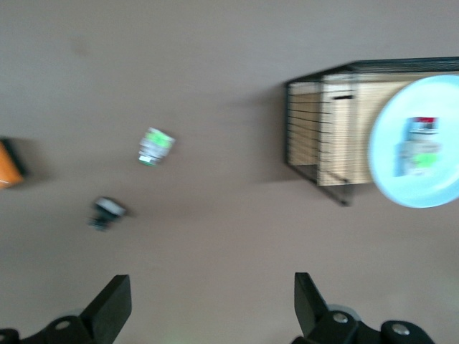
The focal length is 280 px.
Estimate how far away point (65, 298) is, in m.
0.58
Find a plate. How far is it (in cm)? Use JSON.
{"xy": [431, 97], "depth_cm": 37.5}
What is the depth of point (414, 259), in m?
0.64
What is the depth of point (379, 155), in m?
0.39
